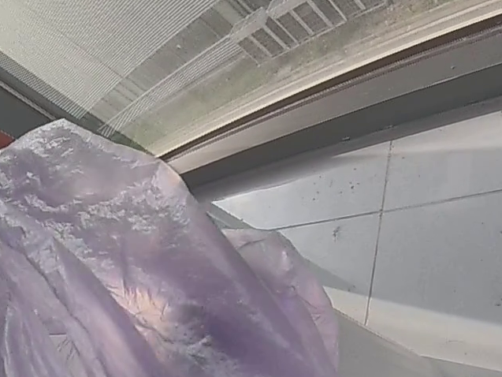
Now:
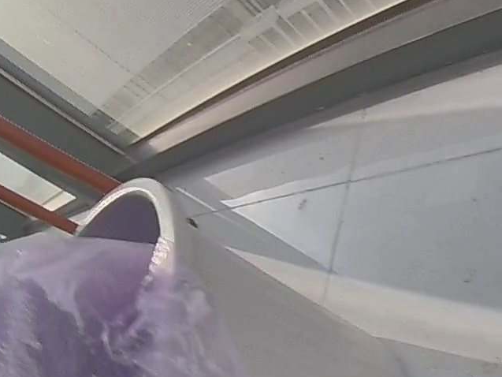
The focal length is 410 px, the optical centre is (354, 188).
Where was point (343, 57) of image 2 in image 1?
[369, 93]
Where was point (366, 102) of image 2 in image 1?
[391, 135]
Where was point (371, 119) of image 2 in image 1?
[398, 152]
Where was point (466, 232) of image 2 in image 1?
[494, 261]
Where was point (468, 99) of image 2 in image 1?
[489, 138]
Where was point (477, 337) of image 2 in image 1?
out of view
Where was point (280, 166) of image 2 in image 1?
[310, 194]
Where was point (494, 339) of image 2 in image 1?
out of view
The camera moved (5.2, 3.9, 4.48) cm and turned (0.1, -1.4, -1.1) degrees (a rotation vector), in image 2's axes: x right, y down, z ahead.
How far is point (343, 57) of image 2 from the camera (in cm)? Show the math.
Same point in image 1: (369, 93)
Lens distortion: small
Without the rotation = (369, 93) rotated by (-0.1, 1.4, 1.1) degrees = (381, 94)
Parallax in x = 381 - 343 = 38 px
Pixels from centre = 381 - 354 = 27 px
Depth = (focal length * move right - pixels from centre * move ahead) / parallax = (410 * 5.2 - 27 * 4.48) / 38 = (2132 - 120.96) / 38 = 2011.04 / 38 = 52.9 cm
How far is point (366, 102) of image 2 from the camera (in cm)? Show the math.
Same point in image 1: (391, 135)
Lens distortion: small
Without the rotation = (391, 135) rotated by (-0.1, 1.4, 1.1) degrees = (402, 136)
Parallax in x = 402 - 366 = 36 px
Pixels from centre = 402 - 354 = 48 px
Depth = (focal length * move right - pixels from centre * move ahead) / parallax = (410 * 5.2 - 48 * 4.48) / 36 = (2132 - 215.04) / 36 = 1916.96 / 36 = 53.2 cm
